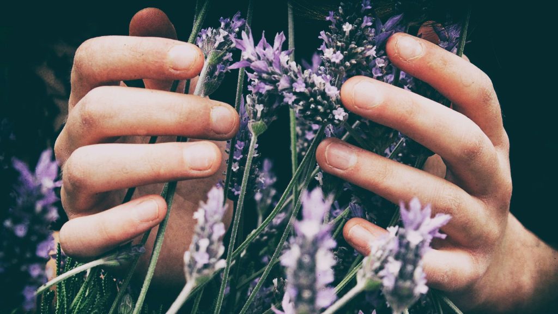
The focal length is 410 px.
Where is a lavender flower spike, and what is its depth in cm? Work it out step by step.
Location: (204, 246)
Opposite edges: (177, 312), (222, 187)
Apparent size = √((222 - 177)² + (312 - 187)²) = 133 px
Real size ≈ 3.9 cm
Depth = focal length × real size / apparent size = 410 × 3.9 / 133 = 12.0 cm
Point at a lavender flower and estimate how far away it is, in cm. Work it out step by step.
Location: (402, 255)
Opposite edges: (386, 299), (426, 205)
Apparent size = √((426 - 386)² + (299 - 205)²) = 102 px
Real size ≈ 3.0 cm
Depth = focal length × real size / apparent size = 410 × 3.0 / 102 = 12.1 cm
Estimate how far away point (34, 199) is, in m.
0.147
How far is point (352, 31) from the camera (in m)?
0.175
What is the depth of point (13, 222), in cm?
14.8
